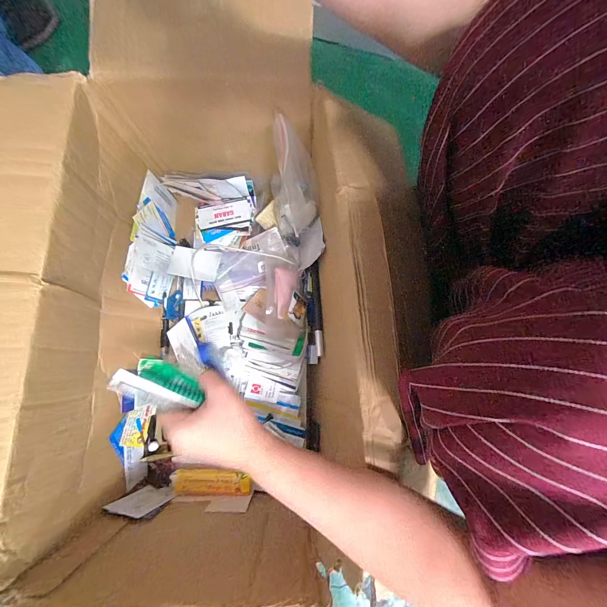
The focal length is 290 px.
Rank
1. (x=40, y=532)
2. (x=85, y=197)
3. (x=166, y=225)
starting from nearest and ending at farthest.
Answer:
(x=40, y=532)
(x=85, y=197)
(x=166, y=225)

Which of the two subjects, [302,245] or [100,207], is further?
[302,245]

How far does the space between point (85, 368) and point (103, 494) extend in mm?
173

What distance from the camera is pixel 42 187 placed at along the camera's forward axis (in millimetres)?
293

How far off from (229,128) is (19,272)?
0.945 ft

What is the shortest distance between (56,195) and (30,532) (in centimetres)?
32.5

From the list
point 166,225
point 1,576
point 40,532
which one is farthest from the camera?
point 166,225

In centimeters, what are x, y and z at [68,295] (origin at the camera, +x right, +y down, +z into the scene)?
(-25.8, -0.9, 32.0)

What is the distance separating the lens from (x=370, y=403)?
269 mm

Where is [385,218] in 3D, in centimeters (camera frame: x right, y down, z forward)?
(8.6, -8.9, 30.5)

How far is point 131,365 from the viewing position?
439 millimetres

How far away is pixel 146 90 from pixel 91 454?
440 millimetres

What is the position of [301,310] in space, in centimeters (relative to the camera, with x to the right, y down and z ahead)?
(-0.3, 1.1, 46.9)

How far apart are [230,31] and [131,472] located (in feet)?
1.896

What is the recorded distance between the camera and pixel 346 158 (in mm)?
310

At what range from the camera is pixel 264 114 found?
35.9cm

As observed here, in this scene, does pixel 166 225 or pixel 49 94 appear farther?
pixel 166 225

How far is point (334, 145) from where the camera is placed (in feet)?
1.028

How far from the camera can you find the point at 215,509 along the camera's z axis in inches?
15.14

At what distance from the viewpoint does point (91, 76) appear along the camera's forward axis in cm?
31.4

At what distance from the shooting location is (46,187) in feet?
0.966

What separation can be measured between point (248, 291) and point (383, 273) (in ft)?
0.910

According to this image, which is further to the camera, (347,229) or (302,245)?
(302,245)
